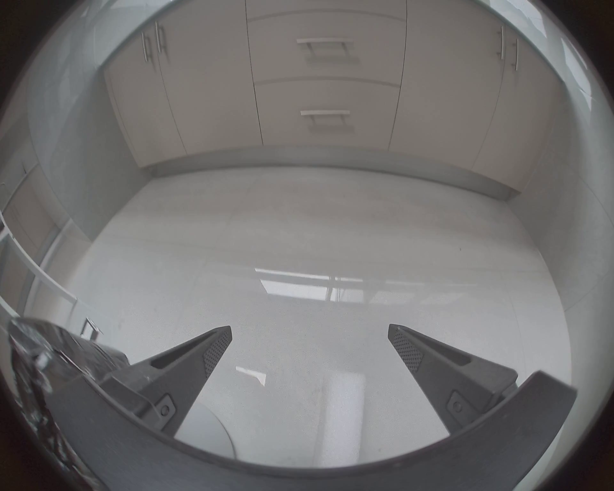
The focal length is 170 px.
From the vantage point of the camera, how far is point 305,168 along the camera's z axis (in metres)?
0.642

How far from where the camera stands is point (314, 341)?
0.824 ft

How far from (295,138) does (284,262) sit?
1.450 feet

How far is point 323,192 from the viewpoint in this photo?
0.521 metres

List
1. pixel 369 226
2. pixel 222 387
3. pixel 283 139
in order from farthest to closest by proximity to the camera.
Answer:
pixel 283 139 → pixel 369 226 → pixel 222 387

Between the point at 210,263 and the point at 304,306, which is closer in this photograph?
the point at 304,306

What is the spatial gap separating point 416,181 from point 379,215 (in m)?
0.342

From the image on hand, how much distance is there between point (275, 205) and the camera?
0.485 metres

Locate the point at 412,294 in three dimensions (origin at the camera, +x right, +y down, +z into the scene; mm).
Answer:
(214, 97, 292)

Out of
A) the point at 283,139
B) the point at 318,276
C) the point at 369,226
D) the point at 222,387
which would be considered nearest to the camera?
the point at 222,387

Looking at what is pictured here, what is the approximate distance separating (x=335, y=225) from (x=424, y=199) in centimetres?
37.2

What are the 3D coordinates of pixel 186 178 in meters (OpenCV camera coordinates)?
(-0.594, -0.337, 0.675)

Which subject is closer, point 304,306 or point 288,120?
point 304,306

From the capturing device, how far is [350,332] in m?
0.259

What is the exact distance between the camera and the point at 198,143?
1.784 feet

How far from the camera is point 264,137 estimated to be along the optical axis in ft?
1.716

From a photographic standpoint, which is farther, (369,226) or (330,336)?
(369,226)

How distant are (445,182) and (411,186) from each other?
0.220m

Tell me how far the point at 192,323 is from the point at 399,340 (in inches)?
13.62

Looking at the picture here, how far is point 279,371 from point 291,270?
0.621ft

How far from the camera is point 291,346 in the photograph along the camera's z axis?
0.248 m

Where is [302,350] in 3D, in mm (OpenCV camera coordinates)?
(-6, 169, 242)

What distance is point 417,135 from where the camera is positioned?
425mm
